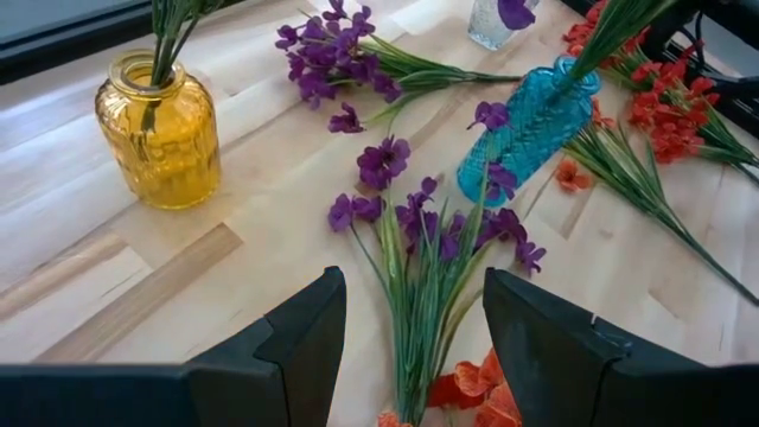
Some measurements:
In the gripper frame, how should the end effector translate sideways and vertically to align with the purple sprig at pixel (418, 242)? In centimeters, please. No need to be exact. right: 2 cm, down: 7 cm
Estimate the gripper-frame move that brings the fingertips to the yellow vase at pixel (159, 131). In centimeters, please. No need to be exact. left: 13 cm, up: 3 cm, forward: 12 cm
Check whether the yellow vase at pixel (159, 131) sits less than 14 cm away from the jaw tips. no
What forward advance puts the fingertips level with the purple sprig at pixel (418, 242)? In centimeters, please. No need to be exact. about 18 cm
